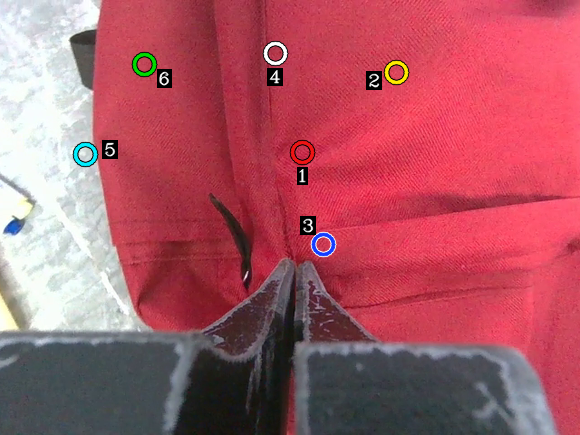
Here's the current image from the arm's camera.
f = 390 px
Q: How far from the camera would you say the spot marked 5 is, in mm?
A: 241
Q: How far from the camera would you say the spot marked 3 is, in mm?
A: 169
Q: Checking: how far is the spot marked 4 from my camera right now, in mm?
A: 167
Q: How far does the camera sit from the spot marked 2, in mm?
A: 159
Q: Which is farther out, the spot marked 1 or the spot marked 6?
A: spot marked 6
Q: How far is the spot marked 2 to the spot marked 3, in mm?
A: 78
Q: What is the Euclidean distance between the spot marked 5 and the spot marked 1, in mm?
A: 148
